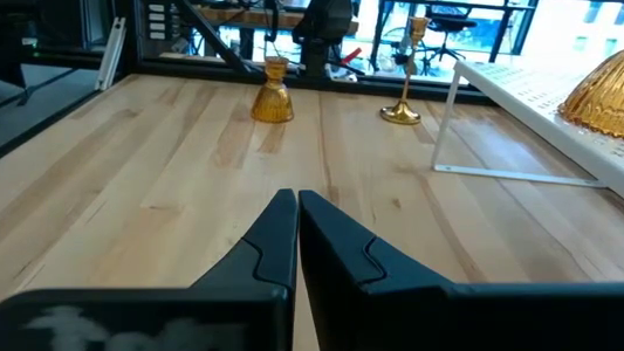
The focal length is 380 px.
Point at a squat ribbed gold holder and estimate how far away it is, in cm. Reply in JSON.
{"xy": [272, 107], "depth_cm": 58.3}
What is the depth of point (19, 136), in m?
0.48
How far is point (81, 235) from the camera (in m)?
0.33
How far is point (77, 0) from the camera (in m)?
1.31
